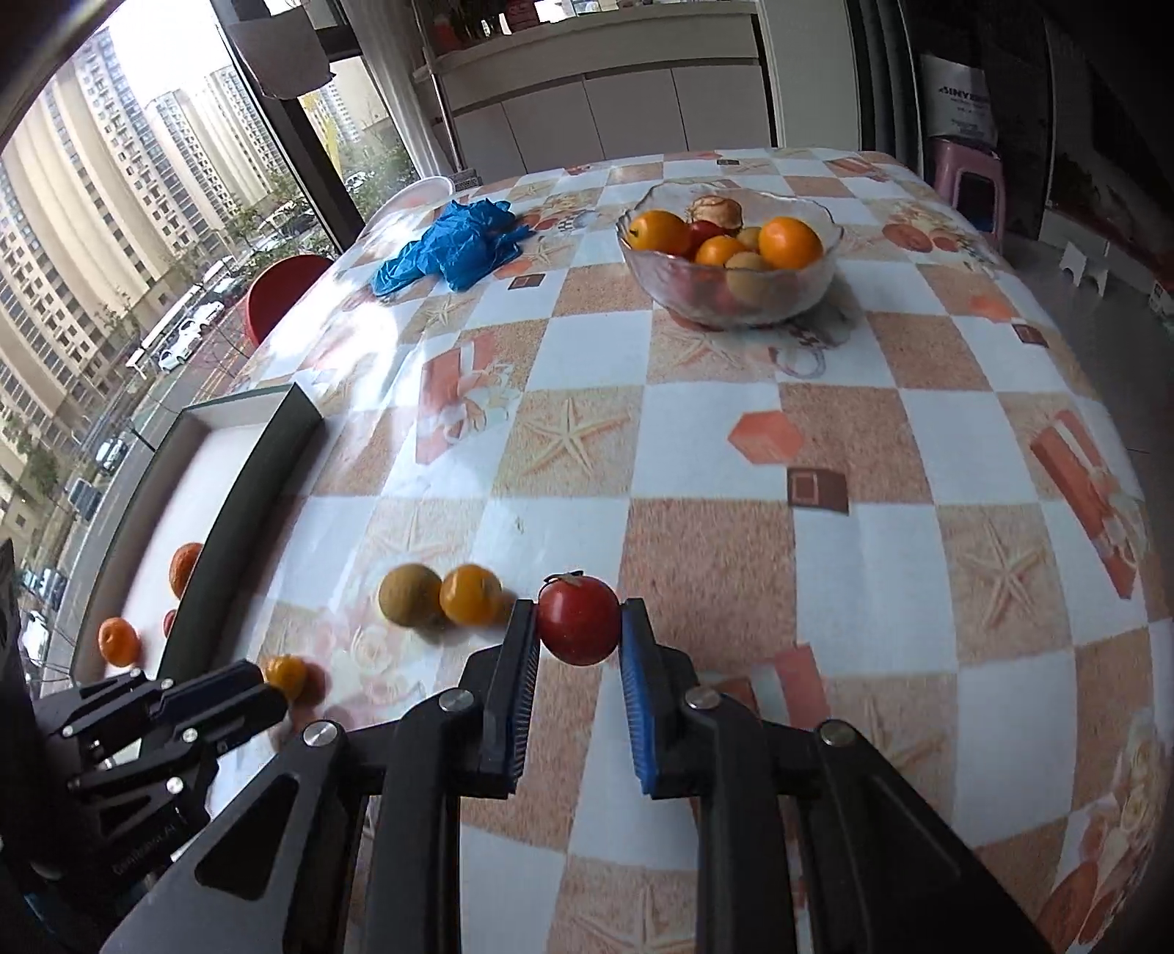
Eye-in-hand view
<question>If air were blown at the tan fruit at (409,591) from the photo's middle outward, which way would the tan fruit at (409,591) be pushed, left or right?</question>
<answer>left</answer>
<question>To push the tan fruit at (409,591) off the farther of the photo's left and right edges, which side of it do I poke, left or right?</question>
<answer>left</answer>
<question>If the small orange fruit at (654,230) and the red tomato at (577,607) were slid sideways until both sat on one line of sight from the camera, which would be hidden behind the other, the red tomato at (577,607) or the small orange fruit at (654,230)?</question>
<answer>the small orange fruit</answer>
